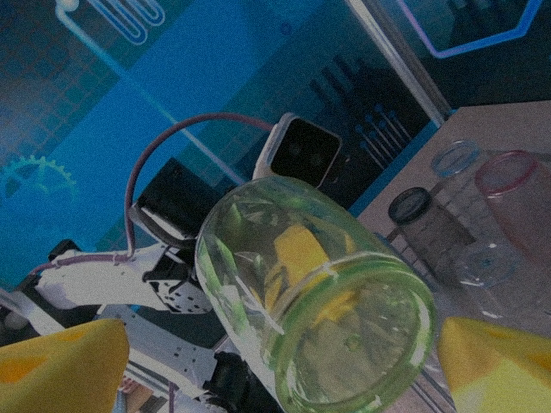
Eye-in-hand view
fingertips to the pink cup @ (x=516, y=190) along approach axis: 25.1 centimetres
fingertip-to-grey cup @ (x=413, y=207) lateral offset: 17.4 centimetres to the right
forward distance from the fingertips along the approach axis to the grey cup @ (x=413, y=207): 32.5 centimetres
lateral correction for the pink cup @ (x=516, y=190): right
